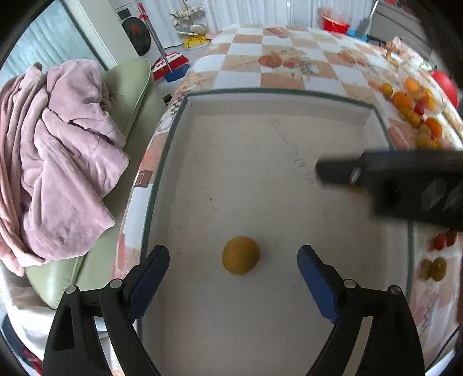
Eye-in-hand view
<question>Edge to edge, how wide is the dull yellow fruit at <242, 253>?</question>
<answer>Roughly 0.024 m.</answer>
